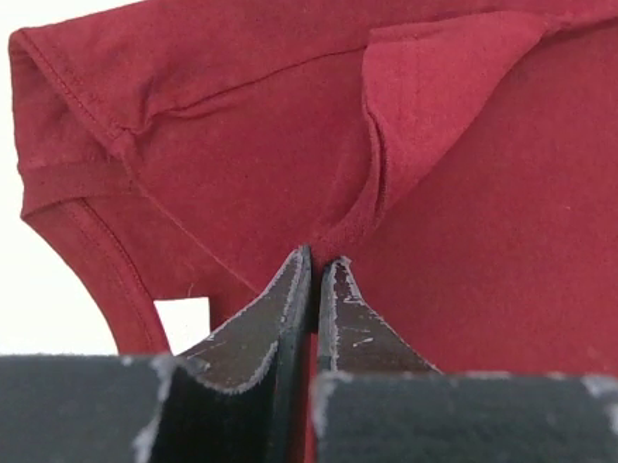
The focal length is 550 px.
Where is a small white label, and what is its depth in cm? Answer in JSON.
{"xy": [186, 315], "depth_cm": 27.5}
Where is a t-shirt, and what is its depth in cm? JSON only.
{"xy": [528, 113], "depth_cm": 32.0}
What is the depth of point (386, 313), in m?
0.299
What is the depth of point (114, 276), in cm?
26.7
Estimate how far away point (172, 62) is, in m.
0.274
